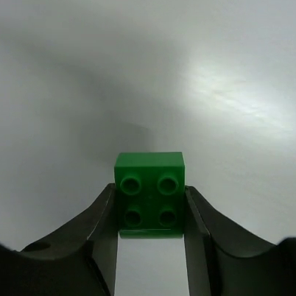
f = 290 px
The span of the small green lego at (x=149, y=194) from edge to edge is 30 millimetres.
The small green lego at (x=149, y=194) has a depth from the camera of 131 millimetres.
